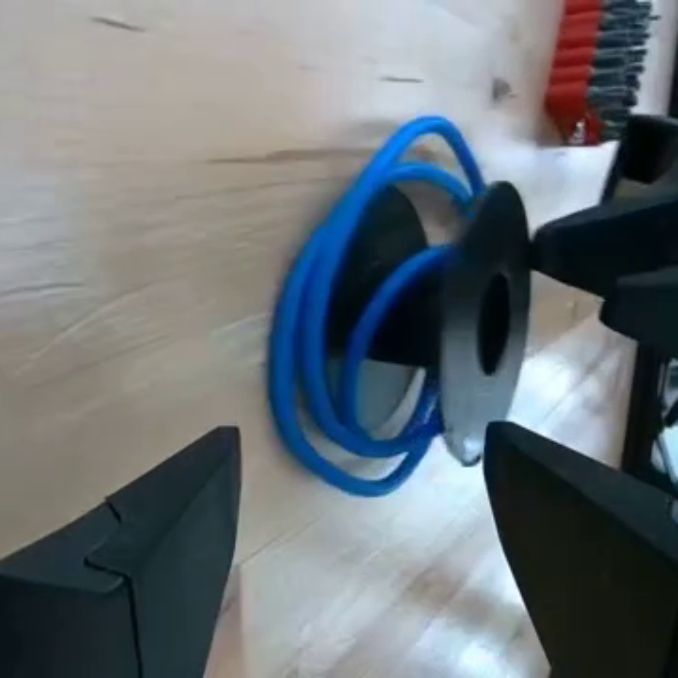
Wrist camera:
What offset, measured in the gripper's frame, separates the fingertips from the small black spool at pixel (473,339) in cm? right: 3.2 cm / up: 0.5 cm / forward: 4.5 cm
